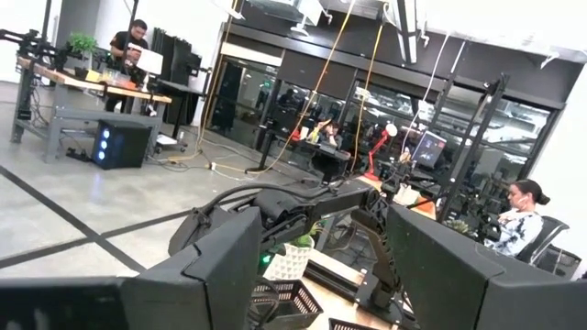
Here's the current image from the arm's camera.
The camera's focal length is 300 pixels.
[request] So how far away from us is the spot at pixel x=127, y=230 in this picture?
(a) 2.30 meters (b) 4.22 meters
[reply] (a) 2.30 meters
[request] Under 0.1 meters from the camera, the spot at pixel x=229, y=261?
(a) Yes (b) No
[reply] (a) Yes
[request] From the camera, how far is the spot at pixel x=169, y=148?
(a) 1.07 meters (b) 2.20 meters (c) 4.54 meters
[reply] (c) 4.54 meters
